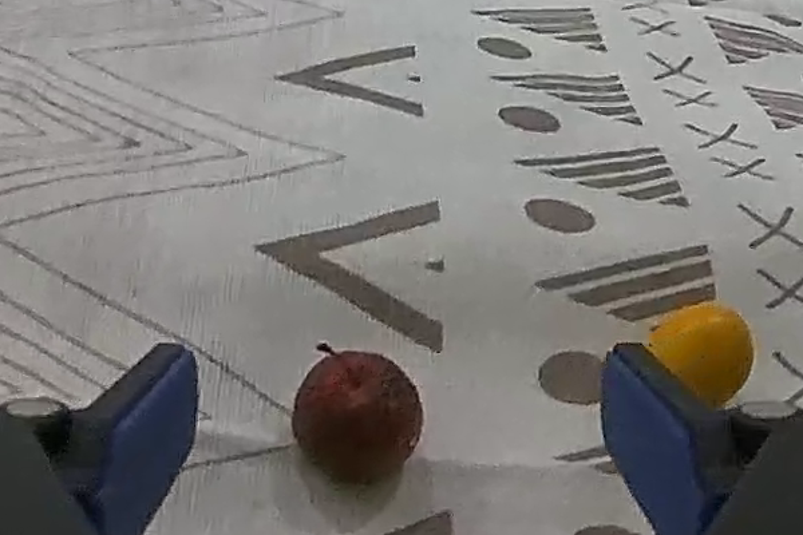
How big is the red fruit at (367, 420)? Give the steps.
Real size ~ 2.5 cm
Edge pixels: (296, 397), (418, 437)
Apparent size = sqrt((418 - 296)**2 + (437 - 397)**2) = 128 px
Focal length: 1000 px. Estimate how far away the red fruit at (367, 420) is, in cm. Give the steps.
Depth = focal length * real size / apparent size = 1000 * 2.5 / 128 = 19.5 cm
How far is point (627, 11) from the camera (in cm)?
37.0
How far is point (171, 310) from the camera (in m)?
0.208
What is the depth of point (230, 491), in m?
0.177
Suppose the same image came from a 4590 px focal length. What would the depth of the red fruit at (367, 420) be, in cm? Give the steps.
Depth = focal length * real size / apparent size = 4590 * 2.5 / 128 = 89.6 cm
